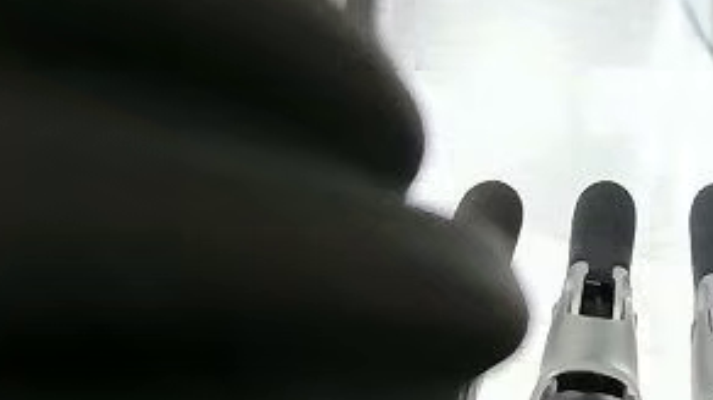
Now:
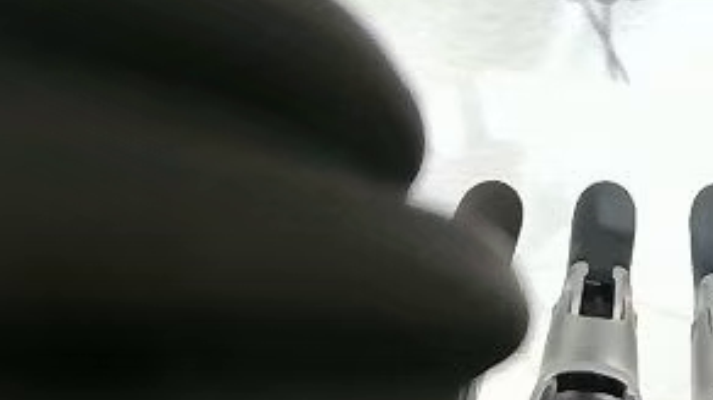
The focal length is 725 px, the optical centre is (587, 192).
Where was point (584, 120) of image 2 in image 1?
[689, 105]
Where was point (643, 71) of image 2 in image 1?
out of view
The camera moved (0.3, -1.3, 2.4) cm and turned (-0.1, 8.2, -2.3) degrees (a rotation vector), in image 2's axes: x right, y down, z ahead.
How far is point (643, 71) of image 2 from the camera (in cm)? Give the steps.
In image 1: out of view, so can't triangulate
Depth ≈ 53.0 cm
